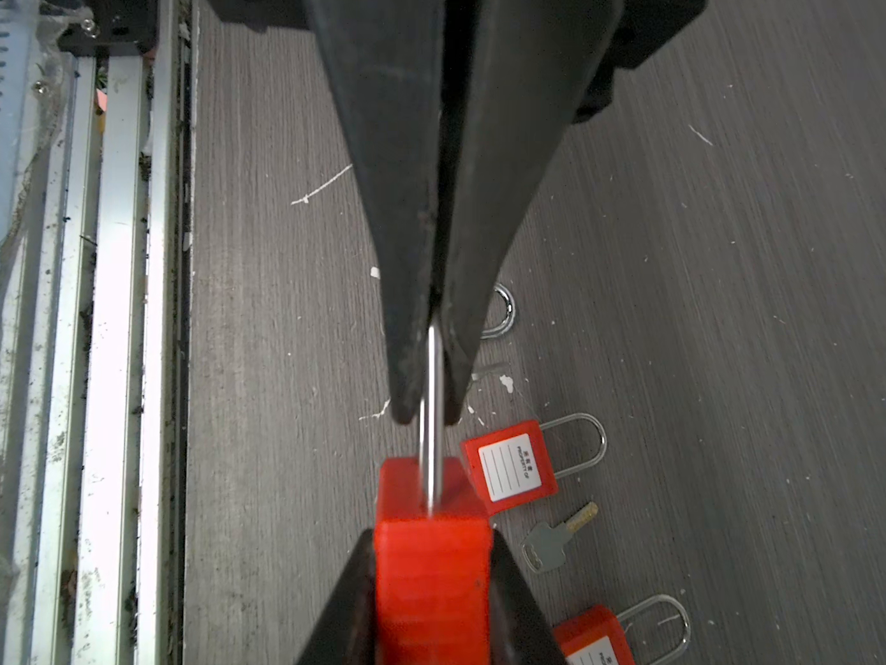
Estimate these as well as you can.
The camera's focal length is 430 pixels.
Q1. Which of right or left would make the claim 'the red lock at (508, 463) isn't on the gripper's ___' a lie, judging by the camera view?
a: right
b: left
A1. a

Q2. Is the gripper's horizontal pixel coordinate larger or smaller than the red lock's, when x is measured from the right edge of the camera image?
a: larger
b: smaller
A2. a

